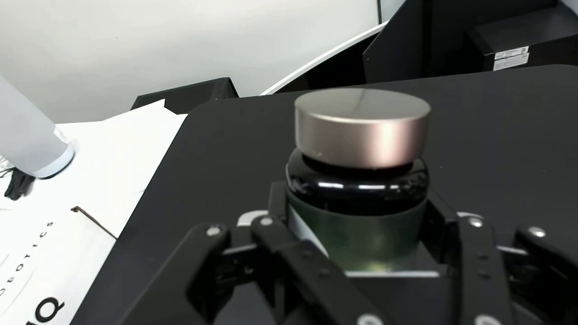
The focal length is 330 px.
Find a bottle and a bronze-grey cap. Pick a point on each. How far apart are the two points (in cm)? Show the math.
Bottle: pixel (358, 176), depth: about 12.7 cm
Bronze-grey cap: pixel (360, 125), depth: about 11.7 cm
Gap across the image: about 1.9 cm
Depth gap = 12.7 - 11.7 = 1.0 cm
Total distance = sqrt(gap across the image^2 + depth gap^2) = sqrt(1.9^2 + 1.0^2) = 2.1 cm
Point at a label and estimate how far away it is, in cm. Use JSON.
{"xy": [518, 60], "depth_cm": 109.4}
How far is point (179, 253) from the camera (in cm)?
10.3
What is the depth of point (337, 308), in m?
0.073
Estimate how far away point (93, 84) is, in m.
1.483
